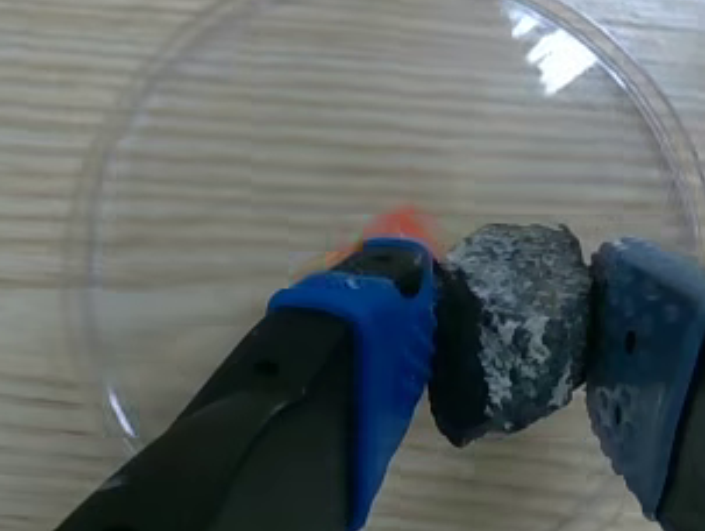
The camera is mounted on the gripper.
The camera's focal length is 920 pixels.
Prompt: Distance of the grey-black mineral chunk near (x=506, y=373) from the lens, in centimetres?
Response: 13.2

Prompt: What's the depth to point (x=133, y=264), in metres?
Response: 0.143

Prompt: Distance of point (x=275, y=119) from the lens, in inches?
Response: 5.6

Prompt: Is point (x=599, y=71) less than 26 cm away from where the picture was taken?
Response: Yes

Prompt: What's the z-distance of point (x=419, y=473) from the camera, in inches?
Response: 5.7

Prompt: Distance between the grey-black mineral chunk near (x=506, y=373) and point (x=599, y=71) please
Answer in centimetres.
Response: 5.0

